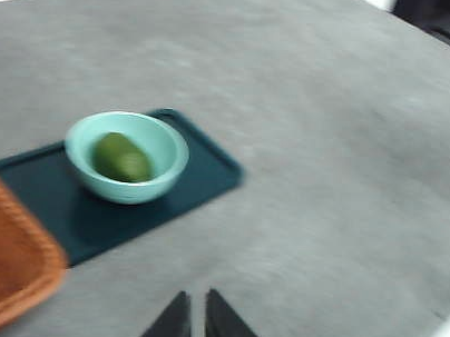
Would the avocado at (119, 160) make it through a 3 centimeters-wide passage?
no
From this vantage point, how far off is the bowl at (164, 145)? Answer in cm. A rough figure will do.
58 centimeters
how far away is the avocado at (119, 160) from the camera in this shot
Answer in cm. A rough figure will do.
54 centimeters
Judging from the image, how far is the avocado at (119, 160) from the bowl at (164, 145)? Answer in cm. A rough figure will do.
6 centimeters
